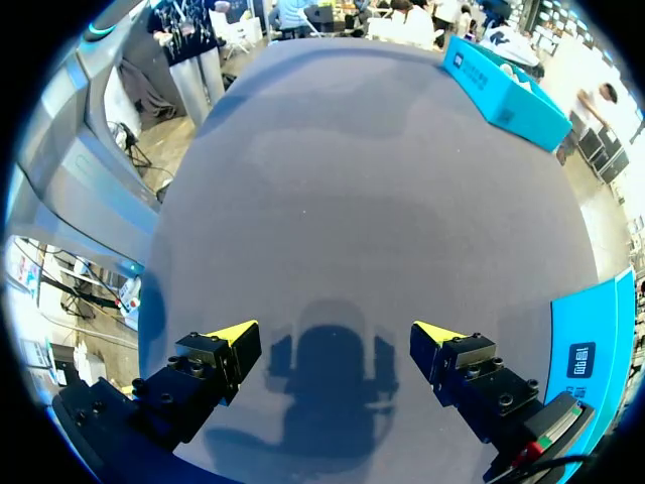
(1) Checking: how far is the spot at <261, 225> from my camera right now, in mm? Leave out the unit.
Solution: 245
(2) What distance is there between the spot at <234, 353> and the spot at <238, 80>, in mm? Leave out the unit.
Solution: 641
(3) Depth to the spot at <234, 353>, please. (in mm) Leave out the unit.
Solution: 74
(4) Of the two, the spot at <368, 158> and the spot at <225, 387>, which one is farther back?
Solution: spot at <368, 158>
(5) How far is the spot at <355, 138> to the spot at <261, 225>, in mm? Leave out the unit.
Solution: 192
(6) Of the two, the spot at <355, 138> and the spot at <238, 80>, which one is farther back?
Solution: spot at <238, 80>
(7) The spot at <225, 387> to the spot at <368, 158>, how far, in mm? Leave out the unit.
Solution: 299
